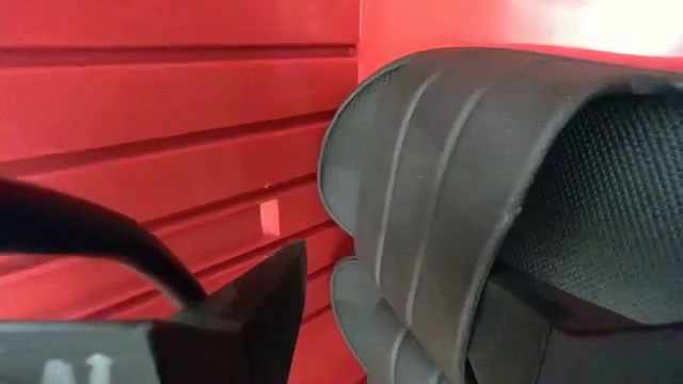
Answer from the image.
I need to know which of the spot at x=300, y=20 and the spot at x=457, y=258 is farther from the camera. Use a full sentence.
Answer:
Looking at the spot at x=300, y=20 and the spot at x=457, y=258, the one further back is the spot at x=300, y=20.
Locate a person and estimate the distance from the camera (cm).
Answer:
I can't spot any person.
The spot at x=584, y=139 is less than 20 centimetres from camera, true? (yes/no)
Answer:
yes
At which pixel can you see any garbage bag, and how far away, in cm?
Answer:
I can't find the garbage bag in this picture.
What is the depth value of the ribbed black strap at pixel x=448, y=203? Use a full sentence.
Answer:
The ribbed black strap at pixel x=448, y=203 sits 8.8 centimetres from the camera.
